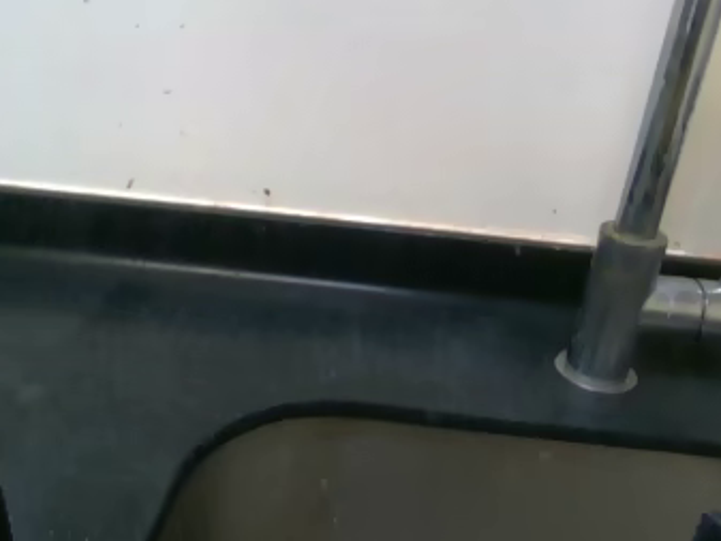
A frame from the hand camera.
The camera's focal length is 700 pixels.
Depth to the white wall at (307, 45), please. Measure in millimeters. Around 445 mm.
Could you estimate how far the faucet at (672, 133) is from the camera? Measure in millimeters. I'd estimate 350 mm.
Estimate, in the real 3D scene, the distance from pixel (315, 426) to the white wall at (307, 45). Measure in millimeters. Looks like 238 mm.
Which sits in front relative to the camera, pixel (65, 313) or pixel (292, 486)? Pixel (292, 486) is nearer.
